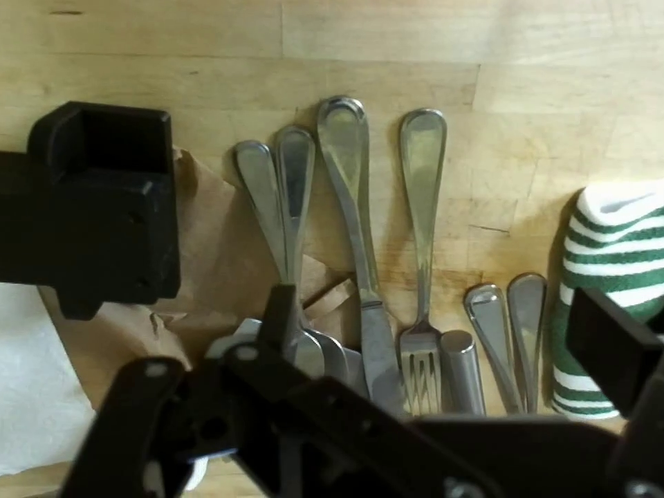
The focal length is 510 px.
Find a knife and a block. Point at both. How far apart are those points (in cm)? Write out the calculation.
Knife: at (364, 256), depth ≈ 27.8 cm
Block: at (59, 214), depth ≈ 21.0 cm
Offset in the image plane ≈ 13.1 cm
Depth offset = 27.8 - 21.0 = 6.8 cm
Straight-line distance = √(offset in the image plane² + depth offset²) = √(13.1² + 6.8²) = 14.8 cm
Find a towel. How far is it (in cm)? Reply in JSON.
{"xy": [636, 256], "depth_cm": 27.5}
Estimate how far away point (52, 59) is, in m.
0.220
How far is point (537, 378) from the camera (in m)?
0.345
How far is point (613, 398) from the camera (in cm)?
13.4
